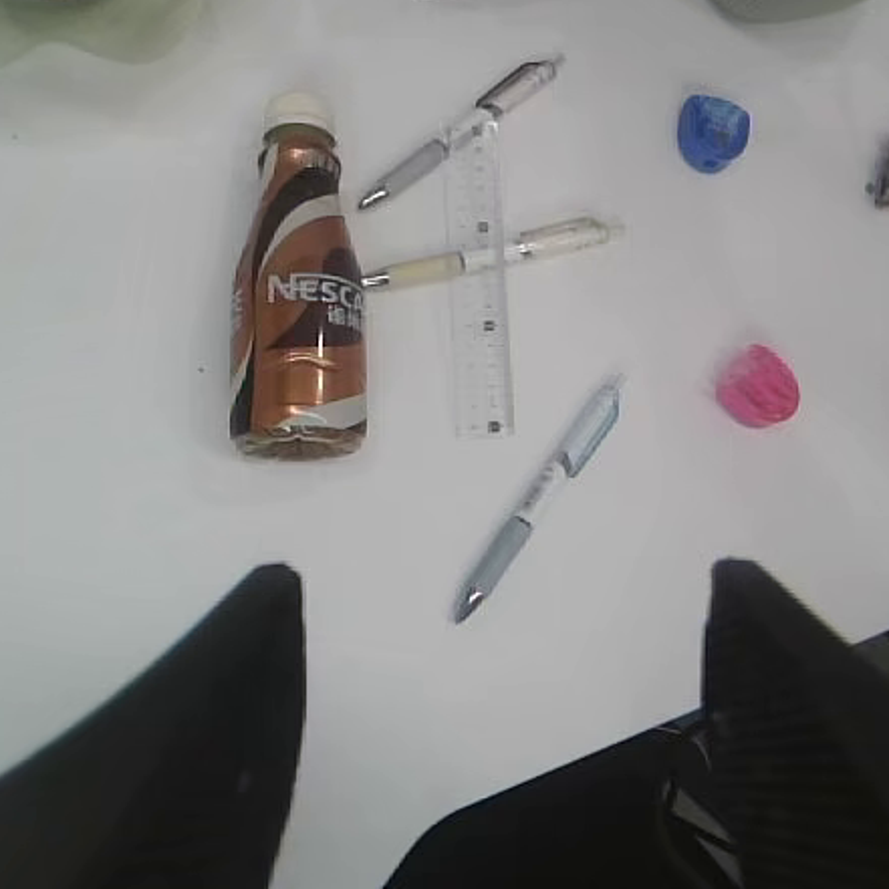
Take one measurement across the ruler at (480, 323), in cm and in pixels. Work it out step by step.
Actual span ≈ 16.5 cm
Edges: (472, 116), (485, 436)
Span in pixels = √((485 - 472)² + (436 - 116)²) = 320 px
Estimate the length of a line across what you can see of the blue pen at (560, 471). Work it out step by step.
Actual span ≈ 14.7 cm
Edges: (456, 620), (624, 380)
Span in pixels = √((624 - 456)² + (620 - 380)²) = 293 px
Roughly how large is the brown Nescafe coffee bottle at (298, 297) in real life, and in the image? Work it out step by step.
Actual span ≈ 16.5 cm
Edges: (298, 93), (298, 458)
Span in pixels = 458 - 93 = 365 px
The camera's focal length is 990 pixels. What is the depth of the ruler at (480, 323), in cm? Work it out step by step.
Distance = focal length · actual span / span in pixels = 990 · 16.5 / 320 = 51.0 cm
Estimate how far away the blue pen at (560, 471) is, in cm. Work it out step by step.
Distance = focal length · actual span / span in pixels = 990 · 14.7 / 293 = 49.7 cm
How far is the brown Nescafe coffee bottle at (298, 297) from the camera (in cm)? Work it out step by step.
Distance = focal length · actual span / span in pixels = 990 · 16.5 / 365 = 44.8 cm
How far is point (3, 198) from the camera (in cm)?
44.1
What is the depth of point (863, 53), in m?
0.60
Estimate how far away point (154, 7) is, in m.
0.48
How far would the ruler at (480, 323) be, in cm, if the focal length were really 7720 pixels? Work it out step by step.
Distance = focal length · actual span / span in pixels = 7720 · 16.5 / 320 = 398.1 cm
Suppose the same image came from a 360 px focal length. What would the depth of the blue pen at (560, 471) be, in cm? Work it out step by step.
Distance = focal length · actual span / span in pixels = 360 · 14.7 / 293 = 18.1 cm
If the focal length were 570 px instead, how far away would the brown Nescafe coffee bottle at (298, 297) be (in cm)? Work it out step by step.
Distance = focal length · actual span / span in pixels = 570 · 16.5 / 365 = 25.8 cm
